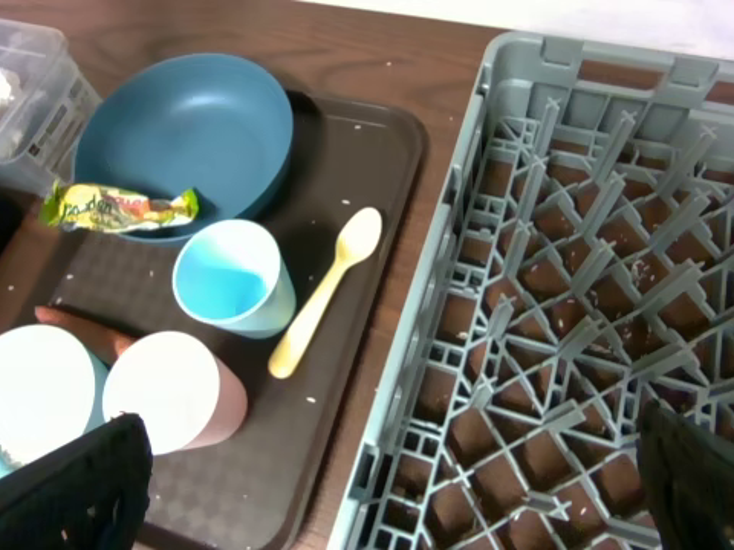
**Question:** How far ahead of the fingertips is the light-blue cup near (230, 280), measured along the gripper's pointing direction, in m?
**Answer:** 0.274 m

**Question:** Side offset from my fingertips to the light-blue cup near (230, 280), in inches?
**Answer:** 4.7 in to the left

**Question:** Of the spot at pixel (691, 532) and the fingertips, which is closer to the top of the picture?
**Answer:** the fingertips

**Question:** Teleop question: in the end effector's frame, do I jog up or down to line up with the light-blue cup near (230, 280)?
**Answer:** down

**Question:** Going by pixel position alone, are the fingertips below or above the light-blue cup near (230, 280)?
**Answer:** below

